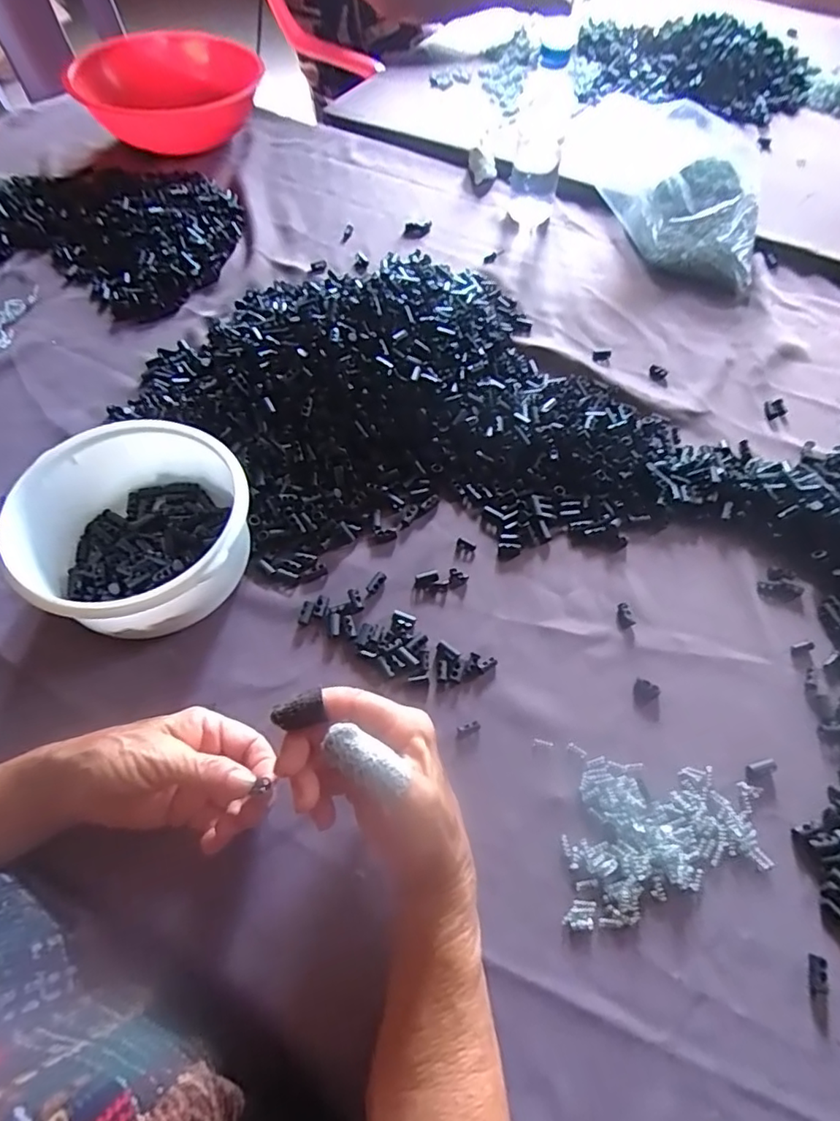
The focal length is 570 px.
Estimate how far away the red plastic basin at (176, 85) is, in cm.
77.1
